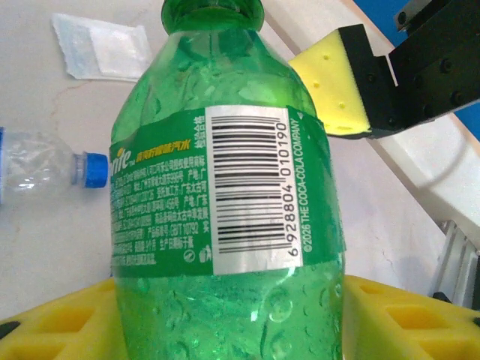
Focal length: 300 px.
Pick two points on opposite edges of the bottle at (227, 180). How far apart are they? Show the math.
Physical span ≈ 5.3 cm
Opposite edges: (111, 180), (333, 180)
Span in pixels = 333 − 111 = 222 px
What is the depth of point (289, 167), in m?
0.06
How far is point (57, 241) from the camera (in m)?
0.24
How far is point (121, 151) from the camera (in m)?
0.07
